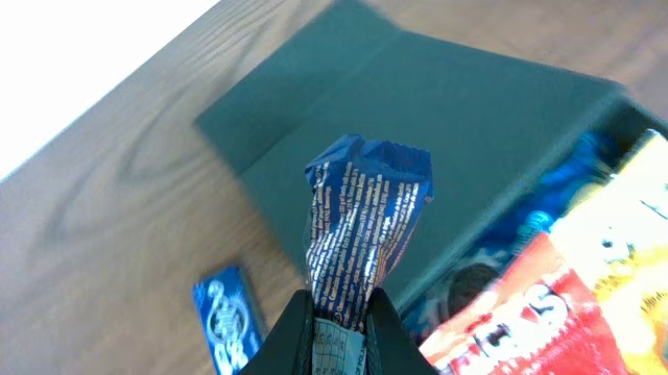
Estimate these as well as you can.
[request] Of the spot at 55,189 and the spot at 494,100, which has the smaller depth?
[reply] spot at 494,100
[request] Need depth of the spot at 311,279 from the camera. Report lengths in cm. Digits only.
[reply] 8.9
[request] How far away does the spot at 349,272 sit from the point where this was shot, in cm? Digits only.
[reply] 8.4
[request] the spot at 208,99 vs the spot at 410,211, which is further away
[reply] spot at 208,99
